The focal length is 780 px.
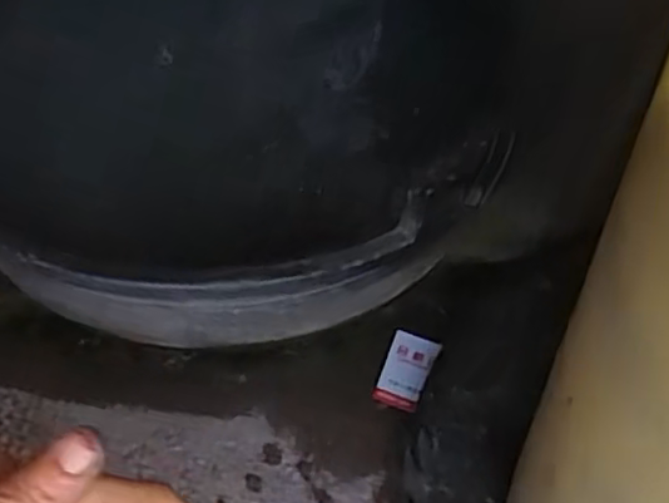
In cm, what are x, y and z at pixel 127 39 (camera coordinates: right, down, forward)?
(-17.1, -17.4, 61.8)

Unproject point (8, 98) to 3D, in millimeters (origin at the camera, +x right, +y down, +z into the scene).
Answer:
(-263, -123, 600)

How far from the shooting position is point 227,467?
0.464 m

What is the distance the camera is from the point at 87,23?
2.029 ft

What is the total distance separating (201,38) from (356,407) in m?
0.319

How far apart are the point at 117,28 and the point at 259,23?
123 millimetres

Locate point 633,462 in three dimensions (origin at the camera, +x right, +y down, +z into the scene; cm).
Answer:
(9.0, 6.3, 25.3)

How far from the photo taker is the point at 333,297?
437mm

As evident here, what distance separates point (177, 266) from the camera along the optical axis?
381 mm

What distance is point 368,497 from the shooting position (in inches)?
18.11

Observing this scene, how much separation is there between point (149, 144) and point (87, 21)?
0.428 ft

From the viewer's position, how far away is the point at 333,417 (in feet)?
1.590

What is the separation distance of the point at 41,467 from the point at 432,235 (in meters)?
0.238

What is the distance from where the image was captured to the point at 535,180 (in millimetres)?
556

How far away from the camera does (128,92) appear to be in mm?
612

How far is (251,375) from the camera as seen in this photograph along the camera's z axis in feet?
1.619
